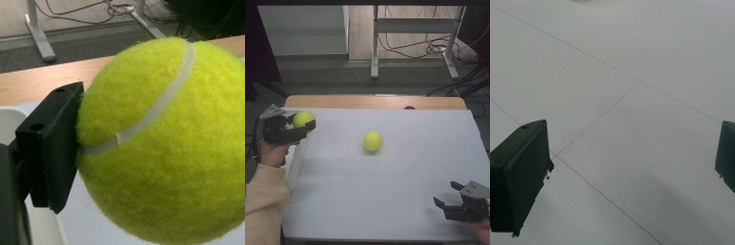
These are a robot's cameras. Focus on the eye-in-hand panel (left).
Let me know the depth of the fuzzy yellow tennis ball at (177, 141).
6.9 centimetres.

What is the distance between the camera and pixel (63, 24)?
191.3 centimetres.

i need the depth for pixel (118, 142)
7.8 centimetres.

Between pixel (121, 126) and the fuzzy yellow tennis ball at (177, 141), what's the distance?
1.7 centimetres.

